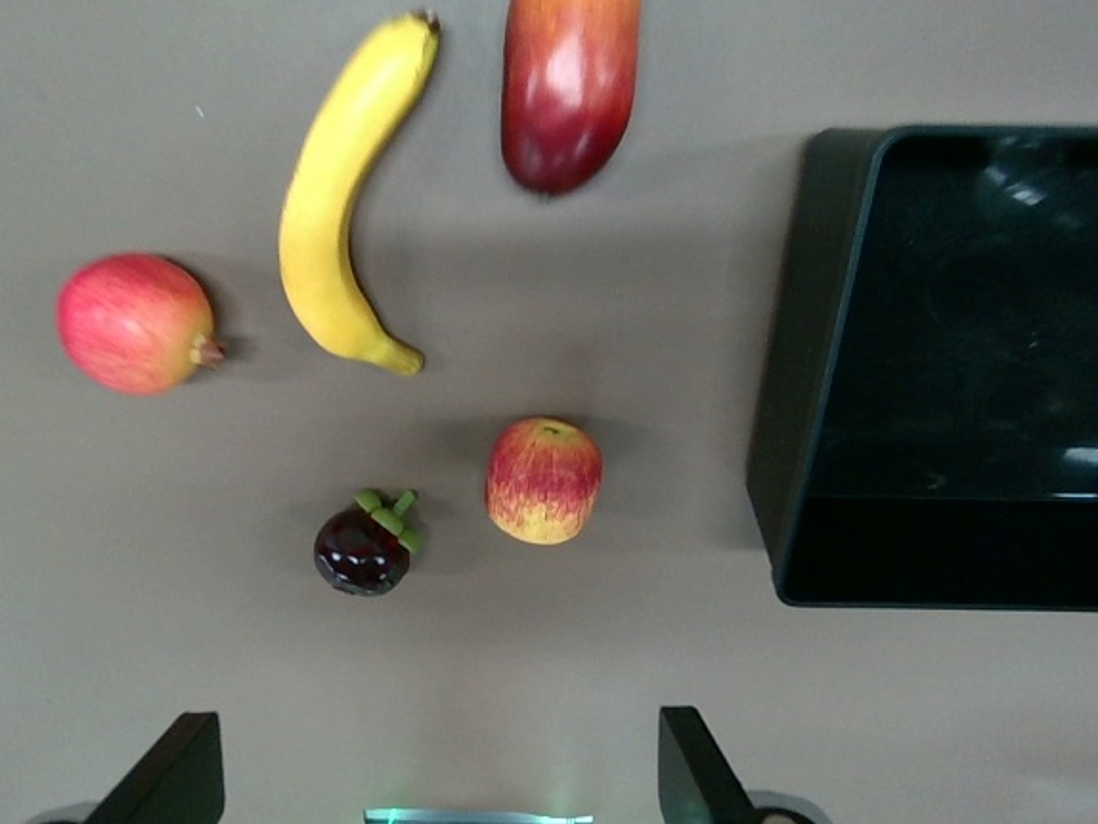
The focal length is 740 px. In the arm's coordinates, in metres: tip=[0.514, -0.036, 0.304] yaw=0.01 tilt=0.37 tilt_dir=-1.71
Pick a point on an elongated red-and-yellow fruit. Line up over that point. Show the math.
Elongated red-and-yellow fruit: pixel (567, 75)
Where the gripper would land: (502, 323)
Error right in the picture: about 0.033 m
Error up in the picture: about 0.132 m
Picture right, in the arm's axes = (cos(yaw), sin(yaw)) = (cos(0.01), sin(0.01)) = (1.000, 0.010)
Picture up, in the arm's axes = (-sin(yaw), cos(yaw)) = (-0.010, 1.000)
Move = error right * picture right + error up * picture up = 0.033 * (1.000, 0.010) + 0.132 * (-0.010, 1.000) = (0.032, 0.132) m
Target = tip + move = (0.514, -0.036) + (0.032, 0.132) = (0.546, 0.096) m
Distance to move = sqrt(0.032^2 + 0.132^2) = 0.136 m
Lined up already (within 0.02 m)? 0.136 >= 0.02, so no
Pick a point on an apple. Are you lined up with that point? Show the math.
Apple: pixel (542, 478)
Where the gripper would land: (502, 323)
Error right in the picture: about 0.024 m
Error up in the picture: about -0.073 m
Picture right, in the arm's axes = (cos(yaw), sin(yaw)) = (cos(0.01), sin(0.01)) = (1.000, 0.010)
Picture up, in the arm's axes = (-sin(yaw), cos(yaw)) = (-0.010, 1.000)
Move = error right * picture right + error up * picture up = 0.024 * (1.000, 0.010) + (-0.073) * (-0.010, 1.000) = (0.025, -0.073) m
Target = tip + move = (0.514, -0.036) + (0.025, -0.073) = (0.539, -0.109) m
Distance to move = sqrt(0.025^2 + (-0.073)^2) = 0.077 m
Lined up (within 0.02 m)? 0.077 >= 0.02, so no
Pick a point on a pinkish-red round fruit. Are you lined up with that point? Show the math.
Pinkish-red round fruit: pixel (138, 322)
Where the gripper would land: (502, 323)
Error right in the picture: about -0.187 m
Error up in the picture: about 0.021 m
Picture right, in the arm's axes = (cos(yaw), sin(yaw)) = (cos(0.01), sin(0.01)) = (1.000, 0.010)
Picture up, in the arm's axes = (-sin(yaw), cos(yaw)) = (-0.010, 1.000)
Move = error right * picture right + error up * picture up = -0.187 * (1.000, 0.010) + 0.021 * (-0.010, 1.000) = (-0.187, 0.019) m
Target = tip + move = (0.514, -0.036) + (-0.187, 0.019) = (0.327, -0.017) m
Distance to move = sqrt((-0.187)^2 + 0.019^2) = 0.188 m
Lined up (within 0.02 m)? 0.188 >= 0.02, so no
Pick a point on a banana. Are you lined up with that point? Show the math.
Banana: pixel (343, 199)
Where the gripper would land: (502, 323)
Error right in the picture: about -0.080 m
Error up in the picture: about 0.076 m
Picture right, in the arm's axes = (cos(yaw), sin(yaw)) = (cos(0.01), sin(0.01)) = (1.000, 0.010)
Picture up, in the arm's axes = (-sin(yaw), cos(yaw)) = (-0.010, 1.000)
Move = error right * picture right + error up * picture up = -0.080 * (1.000, 0.010) + 0.076 * (-0.010, 1.000) = (-0.081, 0.075) m
Target = tip + move = (0.514, -0.036) + (-0.081, 0.075) = (0.433, 0.039) m
Distance to move = sqrt((-0.081)^2 + 0.075^2) = 0.110 m
Lined up (within 0.02 m)? 0.110 >= 0.02, so no
